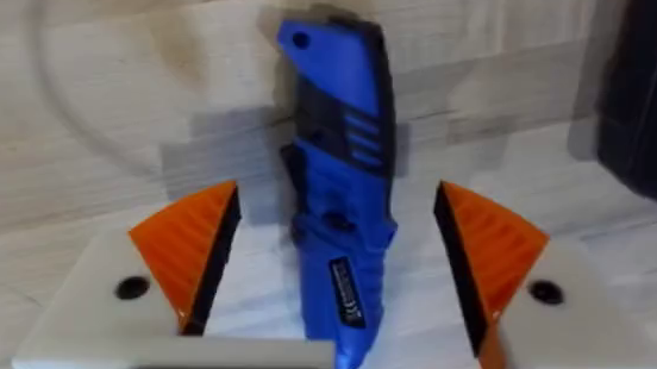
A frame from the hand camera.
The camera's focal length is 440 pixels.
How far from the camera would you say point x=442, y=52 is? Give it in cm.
The depth is 22.1 centimetres.
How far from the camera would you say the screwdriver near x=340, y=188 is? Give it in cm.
The depth is 20.1 centimetres.
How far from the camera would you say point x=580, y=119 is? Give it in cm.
The depth is 25.7 centimetres.
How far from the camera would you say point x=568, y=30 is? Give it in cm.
The depth is 22.9 centimetres.
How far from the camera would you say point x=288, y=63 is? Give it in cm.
The depth is 20.8 centimetres.
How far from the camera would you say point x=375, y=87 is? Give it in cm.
The depth is 18.3 centimetres.
